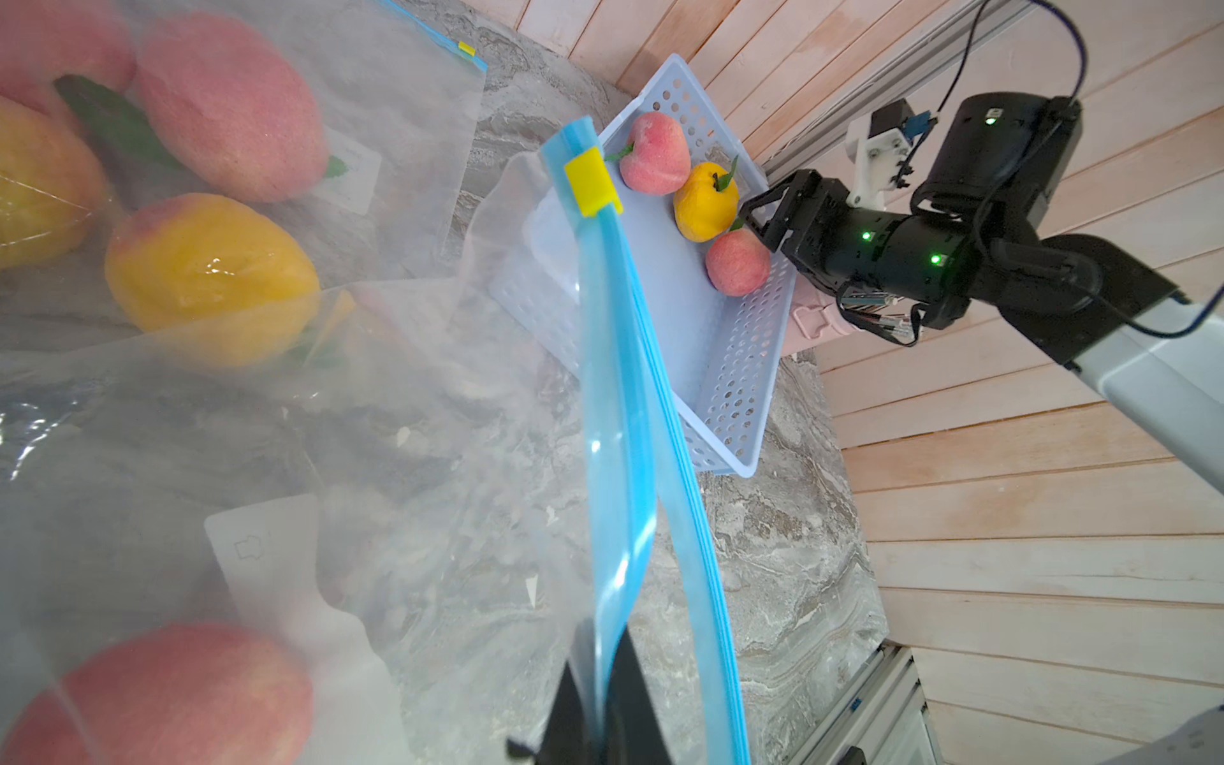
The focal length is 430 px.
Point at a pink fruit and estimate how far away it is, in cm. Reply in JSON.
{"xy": [231, 107], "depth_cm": 20.1}
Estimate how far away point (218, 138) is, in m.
0.20
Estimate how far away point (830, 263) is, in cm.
36.6
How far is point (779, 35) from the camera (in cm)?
48.8
